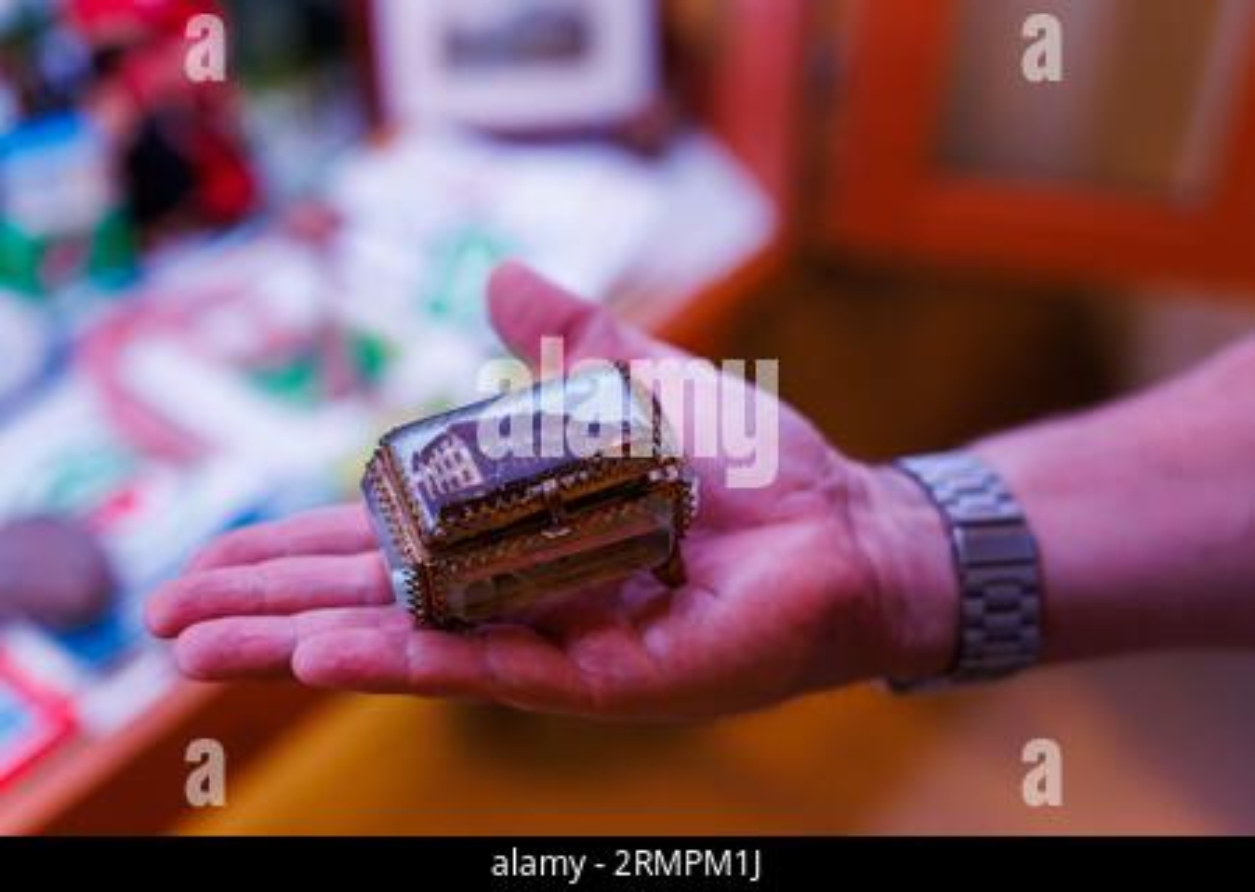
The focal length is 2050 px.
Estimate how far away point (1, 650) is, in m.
0.526
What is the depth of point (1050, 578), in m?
0.510
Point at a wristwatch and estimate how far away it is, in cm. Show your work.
Pixel: (983, 570)
Edge pixels: (963, 452), (999, 678)
Size in the image = sqrt((999 - 963)^2 + (678 - 452)^2) = 229 px
True size: about 5.6 cm
Depth = focal length * true size / size in the image = 2050 * 5.6 / 229 = 50.1 cm
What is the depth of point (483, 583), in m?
0.434
